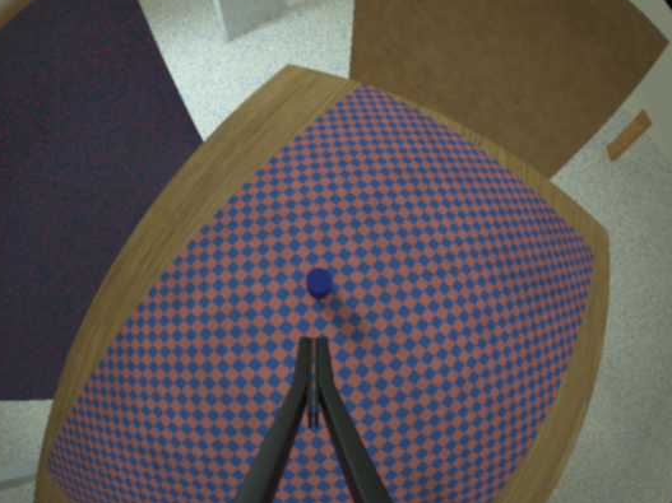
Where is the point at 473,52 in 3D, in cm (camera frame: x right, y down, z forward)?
(26.3, -37.0, 37.0)

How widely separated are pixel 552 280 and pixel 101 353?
1.462 feet

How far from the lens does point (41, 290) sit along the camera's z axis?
31.3 centimetres

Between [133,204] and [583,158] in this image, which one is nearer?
[133,204]

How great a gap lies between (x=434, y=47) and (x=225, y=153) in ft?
1.481

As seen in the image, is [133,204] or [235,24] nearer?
[133,204]

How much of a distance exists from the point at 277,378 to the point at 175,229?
0.521ft

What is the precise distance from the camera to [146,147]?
0.472 metres

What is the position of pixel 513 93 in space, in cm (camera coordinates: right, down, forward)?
(35.1, -31.0, 39.5)

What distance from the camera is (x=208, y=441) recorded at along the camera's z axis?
15.6 cm

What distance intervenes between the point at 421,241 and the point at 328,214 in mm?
82

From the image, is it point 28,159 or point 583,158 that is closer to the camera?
point 28,159

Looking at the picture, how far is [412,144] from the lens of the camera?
263mm

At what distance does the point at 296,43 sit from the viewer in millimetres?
1452

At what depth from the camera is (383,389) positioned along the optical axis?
7.09 inches

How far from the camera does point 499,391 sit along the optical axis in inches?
7.10

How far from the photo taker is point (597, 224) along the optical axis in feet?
0.833

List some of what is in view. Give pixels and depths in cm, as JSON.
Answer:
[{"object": "cap", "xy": [319, 283], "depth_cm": 18.1}]
